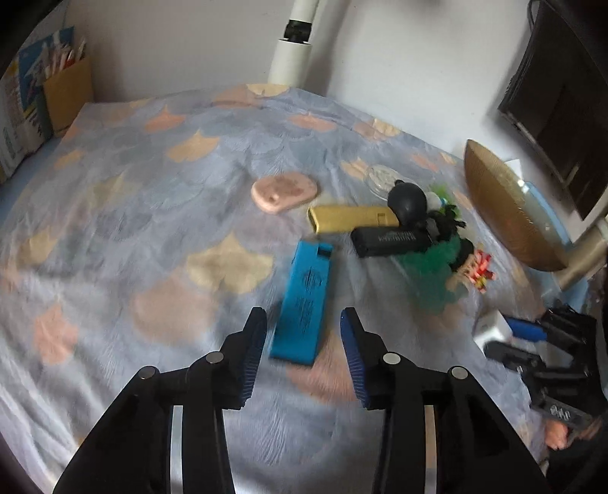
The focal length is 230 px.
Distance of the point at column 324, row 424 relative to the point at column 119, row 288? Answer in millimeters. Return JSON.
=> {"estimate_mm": 146}
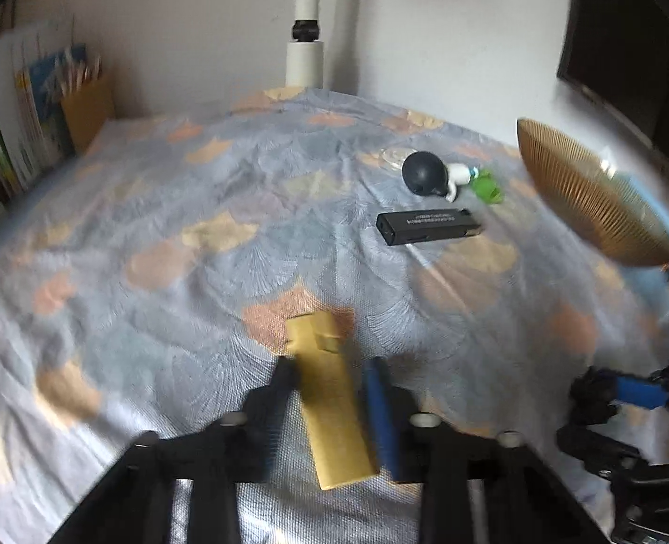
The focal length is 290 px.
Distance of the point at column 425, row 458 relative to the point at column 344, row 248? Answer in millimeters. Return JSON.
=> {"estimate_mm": 139}
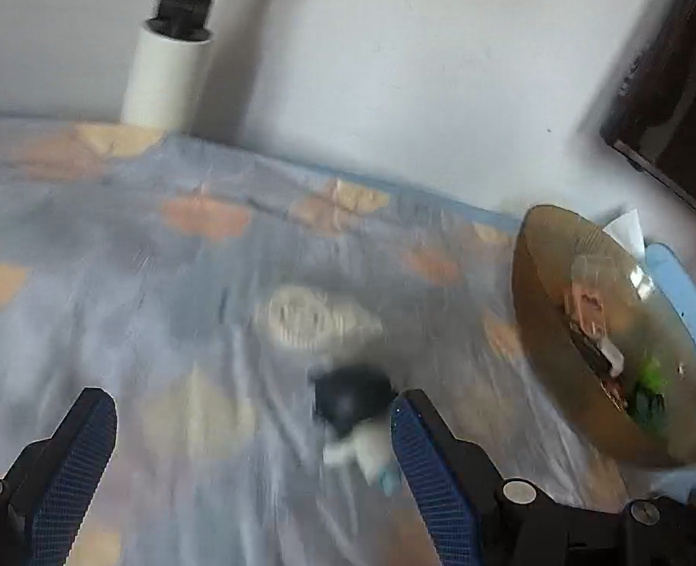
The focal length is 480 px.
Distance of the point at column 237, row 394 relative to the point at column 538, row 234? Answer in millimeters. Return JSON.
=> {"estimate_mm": 316}
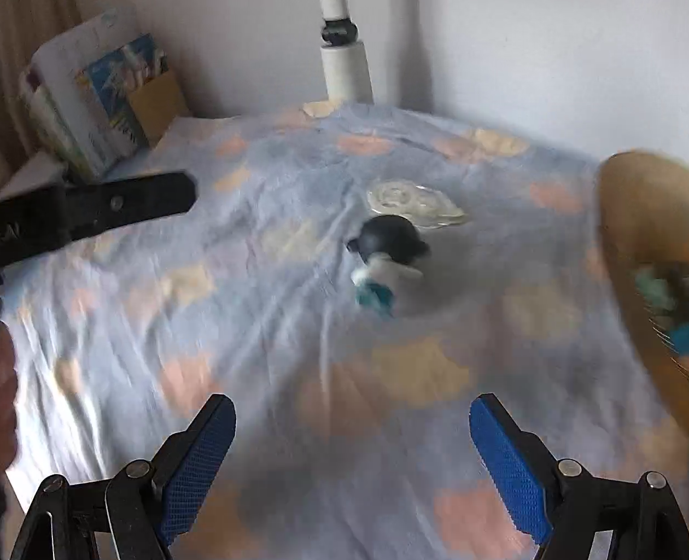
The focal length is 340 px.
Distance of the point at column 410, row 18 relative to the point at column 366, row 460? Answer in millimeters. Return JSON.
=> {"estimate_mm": 416}
